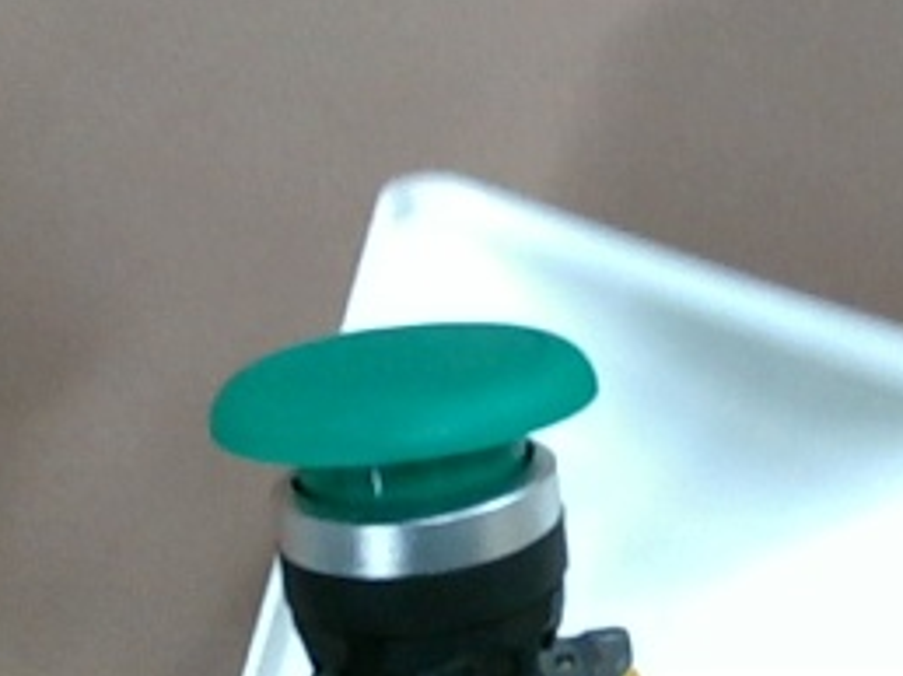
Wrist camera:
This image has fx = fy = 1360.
the green-capped push button actual length (centimetres): 3.7
